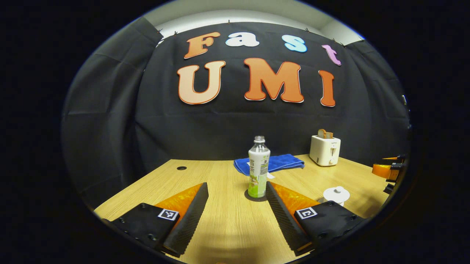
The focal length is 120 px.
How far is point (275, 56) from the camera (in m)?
0.610
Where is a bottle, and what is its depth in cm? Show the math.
Location: (258, 169)
Opposite edges: (249, 166), (268, 167)
Span in the image = √((268 - 249)² + (167 - 166)²) = 19 px
Real span ≈ 5.5 cm
Depth = focal length × real span / span in the image = 120 × 5.5 / 19 = 34.7 cm
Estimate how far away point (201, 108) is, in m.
0.696
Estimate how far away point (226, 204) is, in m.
0.312
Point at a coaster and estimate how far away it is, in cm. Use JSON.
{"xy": [259, 199], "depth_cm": 33.0}
